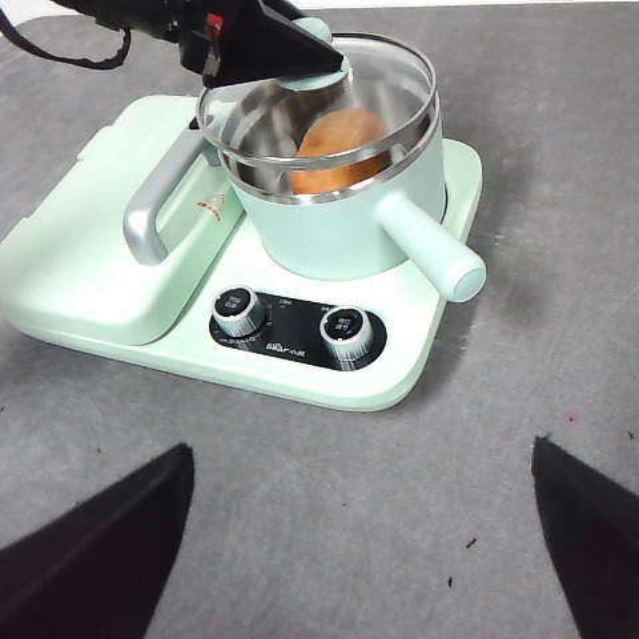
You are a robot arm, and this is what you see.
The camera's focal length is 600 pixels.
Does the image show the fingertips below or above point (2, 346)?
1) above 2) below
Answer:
2
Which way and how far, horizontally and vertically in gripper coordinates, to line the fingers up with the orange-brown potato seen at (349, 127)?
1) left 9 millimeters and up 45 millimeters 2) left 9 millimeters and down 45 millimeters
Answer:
1
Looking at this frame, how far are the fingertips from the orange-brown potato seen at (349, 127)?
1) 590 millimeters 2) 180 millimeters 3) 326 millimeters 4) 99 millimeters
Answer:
3
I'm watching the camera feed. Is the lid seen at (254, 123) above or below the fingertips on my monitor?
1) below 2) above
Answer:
2
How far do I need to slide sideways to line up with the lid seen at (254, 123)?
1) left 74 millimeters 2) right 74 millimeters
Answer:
1
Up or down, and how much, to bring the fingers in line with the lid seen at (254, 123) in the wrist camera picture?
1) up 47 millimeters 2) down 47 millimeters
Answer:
1
